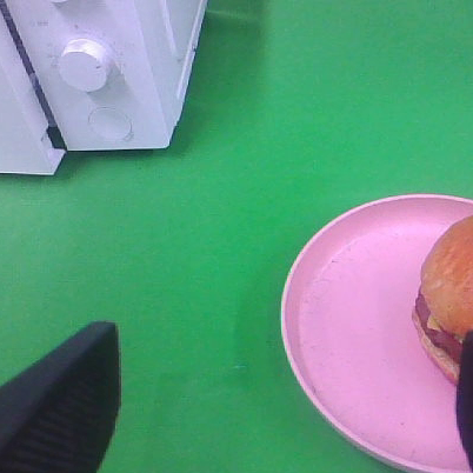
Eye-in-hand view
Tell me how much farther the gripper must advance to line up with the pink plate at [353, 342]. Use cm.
about 22.8 cm
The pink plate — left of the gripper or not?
nope
